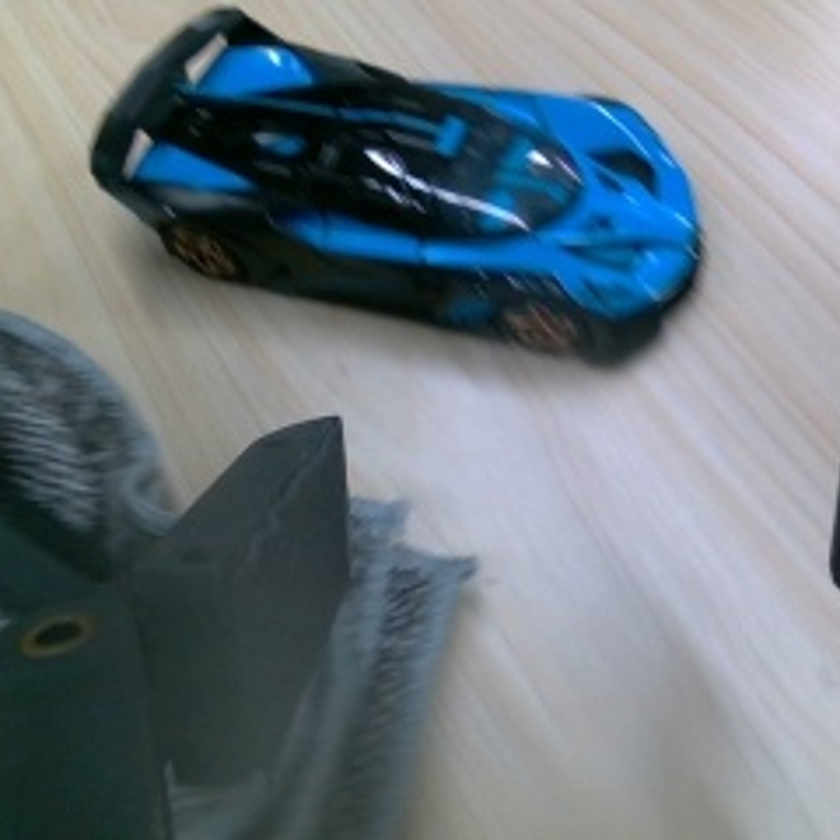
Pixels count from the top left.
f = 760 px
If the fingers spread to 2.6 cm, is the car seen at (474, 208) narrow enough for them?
No.
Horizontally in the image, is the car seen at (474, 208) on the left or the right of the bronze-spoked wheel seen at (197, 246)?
Right.
